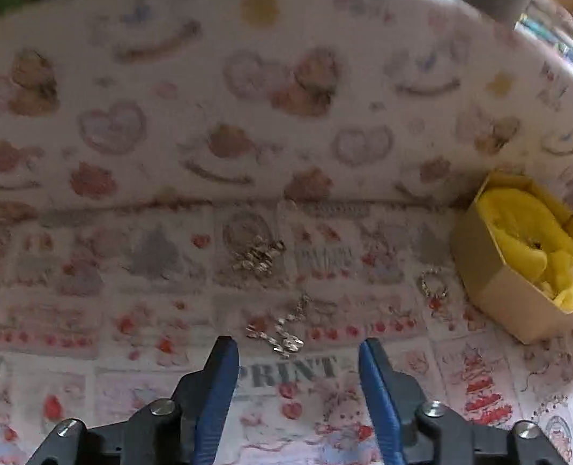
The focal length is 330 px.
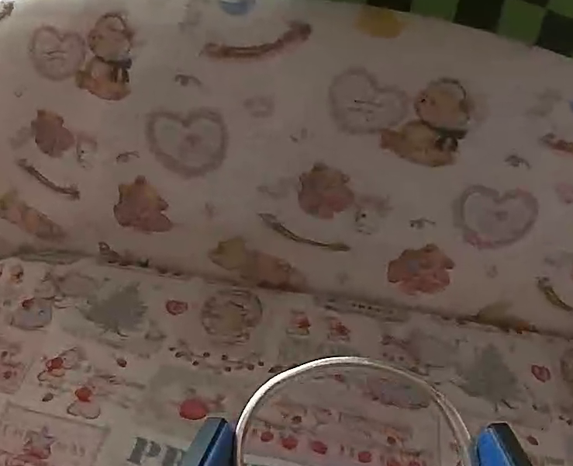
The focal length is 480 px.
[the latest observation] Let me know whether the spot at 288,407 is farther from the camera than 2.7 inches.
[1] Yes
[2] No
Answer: [1]
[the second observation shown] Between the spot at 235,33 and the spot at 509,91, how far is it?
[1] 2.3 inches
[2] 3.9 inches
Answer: [2]
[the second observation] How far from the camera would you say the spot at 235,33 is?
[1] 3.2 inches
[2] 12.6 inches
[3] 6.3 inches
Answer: [3]
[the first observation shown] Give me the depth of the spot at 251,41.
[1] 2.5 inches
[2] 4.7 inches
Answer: [2]
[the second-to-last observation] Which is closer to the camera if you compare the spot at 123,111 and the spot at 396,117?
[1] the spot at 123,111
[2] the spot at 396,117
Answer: [1]
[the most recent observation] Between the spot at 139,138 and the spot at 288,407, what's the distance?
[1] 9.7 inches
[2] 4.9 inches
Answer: [2]
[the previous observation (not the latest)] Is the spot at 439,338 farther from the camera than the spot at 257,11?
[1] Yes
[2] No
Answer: [1]
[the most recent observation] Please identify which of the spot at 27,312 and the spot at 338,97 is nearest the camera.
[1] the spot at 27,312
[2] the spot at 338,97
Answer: [2]
